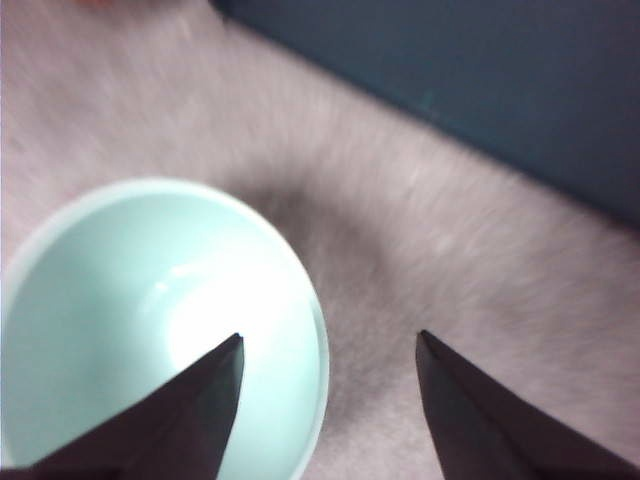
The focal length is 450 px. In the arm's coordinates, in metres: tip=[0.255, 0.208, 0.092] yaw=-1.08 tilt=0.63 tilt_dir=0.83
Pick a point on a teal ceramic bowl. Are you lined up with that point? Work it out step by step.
Teal ceramic bowl: pixel (147, 270)
Spot straight below the gripper: (366, 344)
Gap right in the picture ~ -0.090 m
Gap up in the picture ~ 0.029 m
Picture right, in the arm's axes = (cos(yaw), sin(yaw)) = (cos(-1.08), sin(-1.08)) = (0.471, -0.882)
Picture up, in the arm's axes = (-sin(yaw), cos(yaw)) = (0.882, 0.471)
Move = gap right * picture right + gap up * picture up = -0.090 * (0.471, -0.882) + 0.029 * (0.882, 0.471) = (-0.017, 0.093) m
Goal = tip + move = (0.255, 0.208) + (-0.017, 0.093) = (0.238, 0.301) m
Distance to move = sqrt((-0.017)**2 + 0.093**2) = 0.095 m
Lined up (within 0.02 m)? 0.095 >= 0.02, so no
